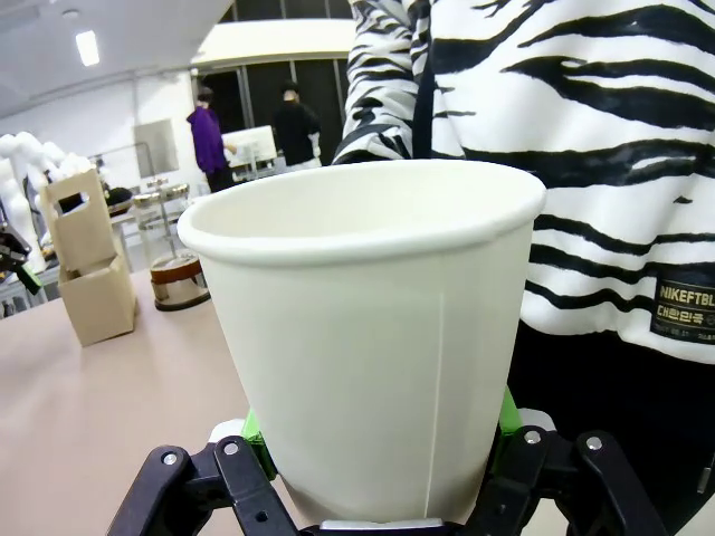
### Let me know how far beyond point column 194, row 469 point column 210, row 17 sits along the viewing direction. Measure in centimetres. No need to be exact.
338 cm

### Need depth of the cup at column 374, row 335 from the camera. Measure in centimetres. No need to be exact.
7 cm

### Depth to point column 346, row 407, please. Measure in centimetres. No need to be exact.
8 cm

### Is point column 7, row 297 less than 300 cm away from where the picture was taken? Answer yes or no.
yes

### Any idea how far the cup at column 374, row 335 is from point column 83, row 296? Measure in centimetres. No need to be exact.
52 cm

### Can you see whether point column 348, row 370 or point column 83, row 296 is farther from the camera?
point column 83, row 296

